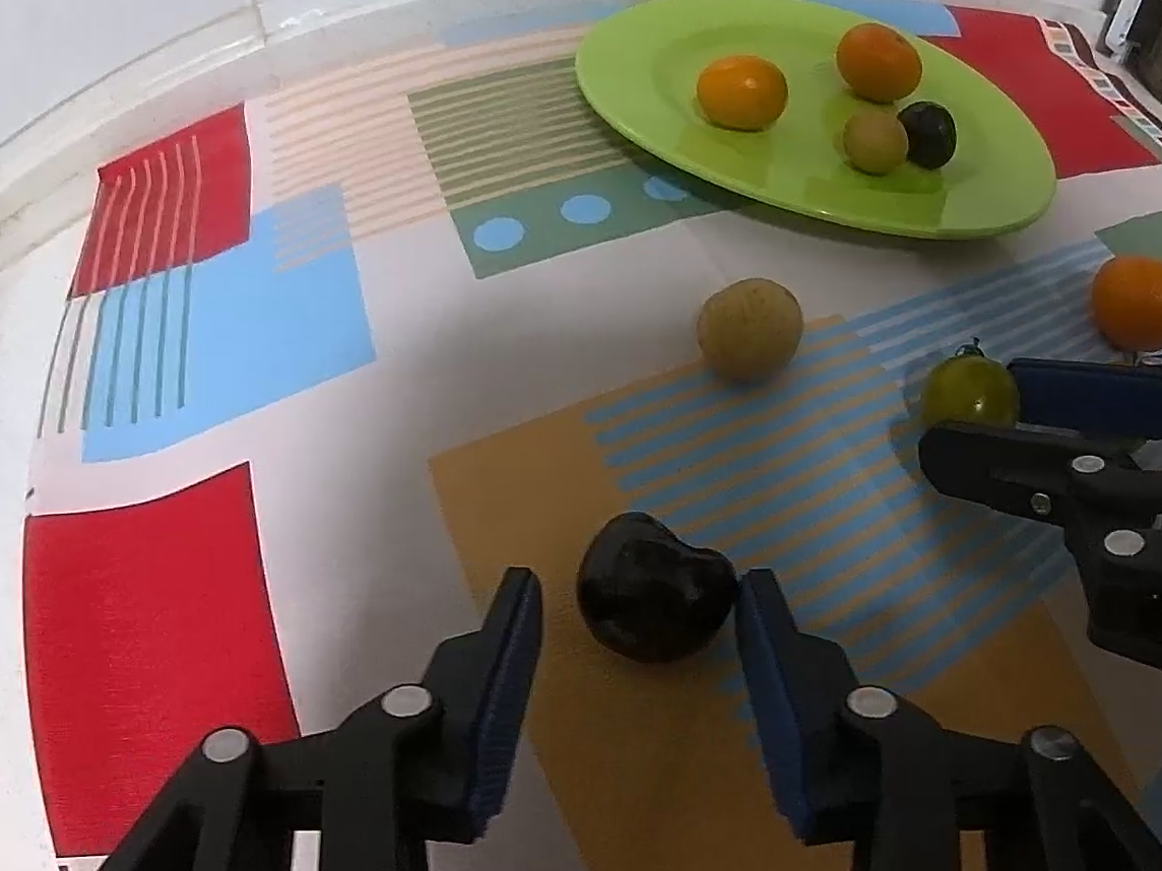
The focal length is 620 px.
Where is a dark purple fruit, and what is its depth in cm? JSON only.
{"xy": [653, 597], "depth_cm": 11.2}
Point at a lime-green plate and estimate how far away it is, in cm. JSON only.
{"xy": [642, 61], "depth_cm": 24.4}
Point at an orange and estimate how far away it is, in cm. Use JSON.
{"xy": [744, 88], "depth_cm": 20.8}
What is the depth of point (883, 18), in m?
0.32
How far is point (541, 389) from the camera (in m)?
0.16
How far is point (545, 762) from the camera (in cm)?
11.4
